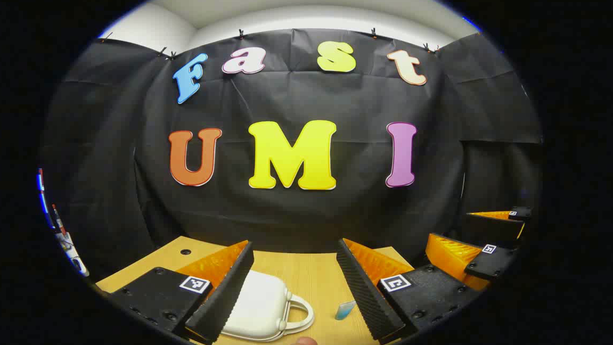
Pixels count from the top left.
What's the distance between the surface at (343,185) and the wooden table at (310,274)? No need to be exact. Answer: 41 cm.
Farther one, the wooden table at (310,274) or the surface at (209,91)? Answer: The surface at (209,91).
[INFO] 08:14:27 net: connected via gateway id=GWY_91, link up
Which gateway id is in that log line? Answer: The gateway id is GWY_91.
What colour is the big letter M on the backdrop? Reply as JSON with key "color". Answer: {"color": "yellow"}
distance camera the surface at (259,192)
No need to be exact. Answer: 63 cm.
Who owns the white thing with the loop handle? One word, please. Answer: Unknown
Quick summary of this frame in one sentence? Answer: A fisheye view shows gripper jaws over a wooden table with a white handled object and a small blue item, in front of a black cloth with colourful letters spelling "Fast UMI".
